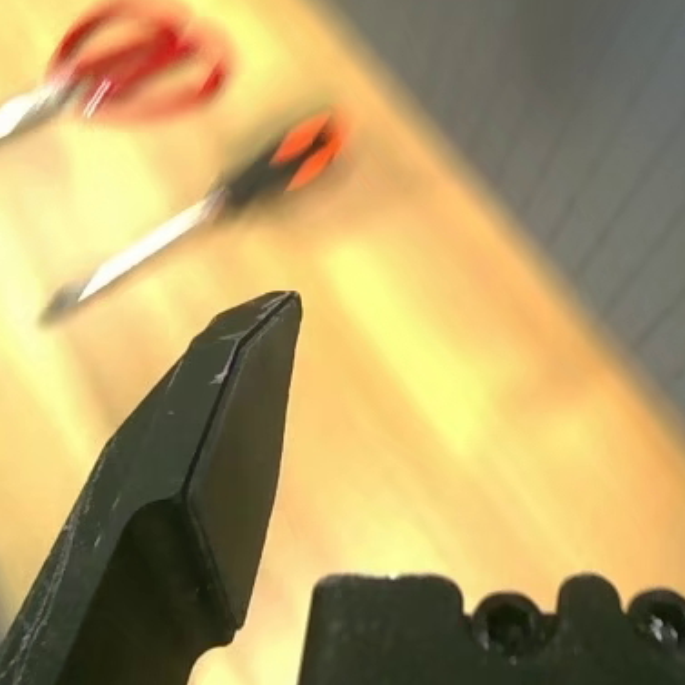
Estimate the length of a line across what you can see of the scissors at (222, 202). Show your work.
True size ≈ 18.6 cm
Edges: (43, 317), (345, 125)
Apparent size = √((345 - 43)² + (317 - 125)²) = 358 px
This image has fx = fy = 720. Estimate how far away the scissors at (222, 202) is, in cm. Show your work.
Depth = focal length × true size / apparent size = 720 × 18.6 / 358 = 37.4 cm
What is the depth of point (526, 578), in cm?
31.0
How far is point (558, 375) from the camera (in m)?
0.374
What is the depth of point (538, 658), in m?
0.056
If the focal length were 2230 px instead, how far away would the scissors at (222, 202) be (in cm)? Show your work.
Depth = focal length × true size / apparent size = 2230 × 18.6 / 358 = 115.9 cm
